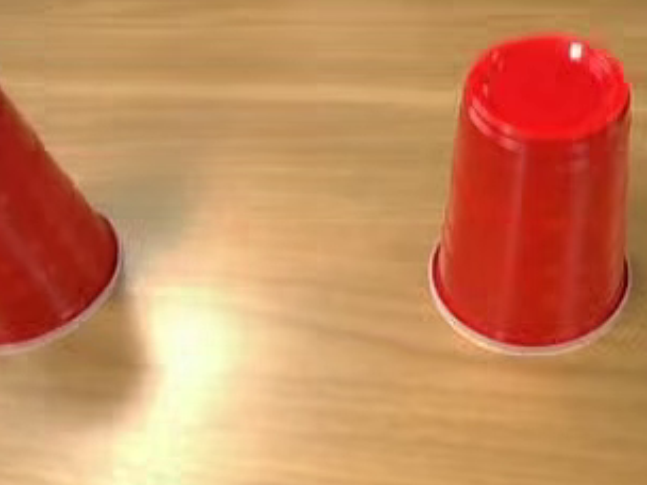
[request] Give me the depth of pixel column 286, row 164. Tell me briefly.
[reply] About 18.5 in.
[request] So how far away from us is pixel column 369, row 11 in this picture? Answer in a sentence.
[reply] The camera is 21.8 in from pixel column 369, row 11.
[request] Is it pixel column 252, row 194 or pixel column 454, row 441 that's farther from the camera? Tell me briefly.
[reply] Looks like pixel column 252, row 194.
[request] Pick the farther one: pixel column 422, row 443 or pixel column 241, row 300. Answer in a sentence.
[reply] My answer is pixel column 241, row 300.
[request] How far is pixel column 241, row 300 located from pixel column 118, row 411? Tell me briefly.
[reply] Around 3.0 in, point to point.
